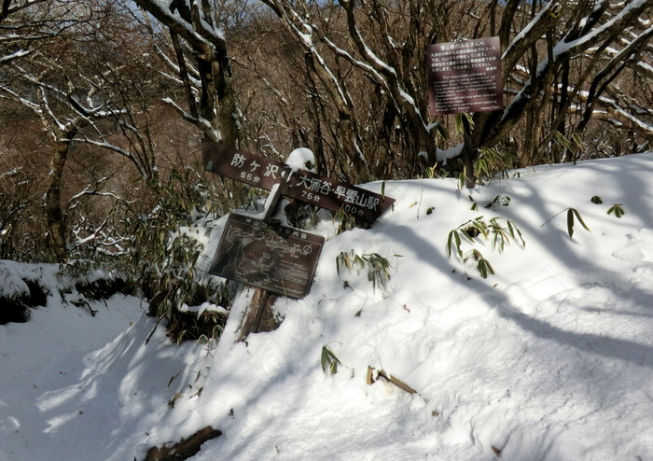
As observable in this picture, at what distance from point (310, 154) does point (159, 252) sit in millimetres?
1721

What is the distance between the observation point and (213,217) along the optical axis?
445 cm

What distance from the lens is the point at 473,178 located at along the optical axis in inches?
141

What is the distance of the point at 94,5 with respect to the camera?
282 inches

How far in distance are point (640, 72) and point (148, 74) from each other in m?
9.21

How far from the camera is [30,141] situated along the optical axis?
12453 millimetres

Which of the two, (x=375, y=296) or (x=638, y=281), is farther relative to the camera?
(x=375, y=296)

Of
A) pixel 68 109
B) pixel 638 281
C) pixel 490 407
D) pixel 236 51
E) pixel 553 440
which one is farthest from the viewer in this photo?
pixel 68 109

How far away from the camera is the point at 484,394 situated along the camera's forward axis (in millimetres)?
2129

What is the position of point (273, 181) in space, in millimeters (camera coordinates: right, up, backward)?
(-409, 380, -3646)

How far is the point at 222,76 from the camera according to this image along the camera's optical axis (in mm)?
5262

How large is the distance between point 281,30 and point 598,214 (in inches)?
205

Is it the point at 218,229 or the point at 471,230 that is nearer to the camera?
the point at 471,230

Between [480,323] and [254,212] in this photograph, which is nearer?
[480,323]

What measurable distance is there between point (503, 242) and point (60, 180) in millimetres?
12348

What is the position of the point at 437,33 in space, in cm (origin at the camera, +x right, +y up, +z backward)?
(110, 195, -464)

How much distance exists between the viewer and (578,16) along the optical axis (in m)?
4.12

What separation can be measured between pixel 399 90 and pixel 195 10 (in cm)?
232

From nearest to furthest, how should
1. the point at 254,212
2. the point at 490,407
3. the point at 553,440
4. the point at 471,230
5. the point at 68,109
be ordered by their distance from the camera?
the point at 553,440
the point at 490,407
the point at 471,230
the point at 254,212
the point at 68,109

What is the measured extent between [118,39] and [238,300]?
7.11 metres

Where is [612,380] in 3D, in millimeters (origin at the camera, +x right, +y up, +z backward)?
(1126, -590, -1851)

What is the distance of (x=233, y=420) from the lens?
2951 mm

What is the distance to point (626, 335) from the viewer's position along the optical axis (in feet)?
6.79
